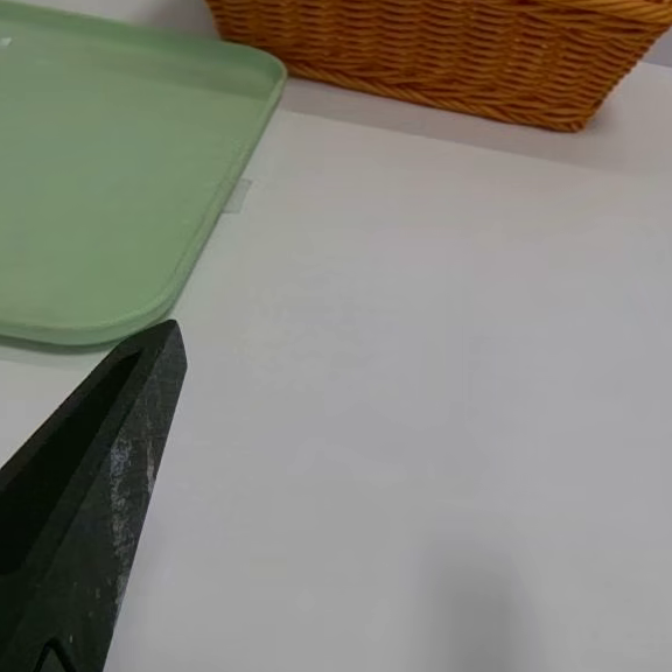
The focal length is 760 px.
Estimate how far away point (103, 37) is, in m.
0.438
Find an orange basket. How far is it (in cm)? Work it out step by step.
Pixel: (499, 35)
Edges: (236, 41), (655, 41)
Apparent span = 655 - 236 = 419 px
Real span ≈ 23.6 cm
Distance = focal length × real span / apparent span = 760 × 23.6 / 419 = 42.8 cm
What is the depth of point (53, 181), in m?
0.328
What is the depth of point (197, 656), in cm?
18.9
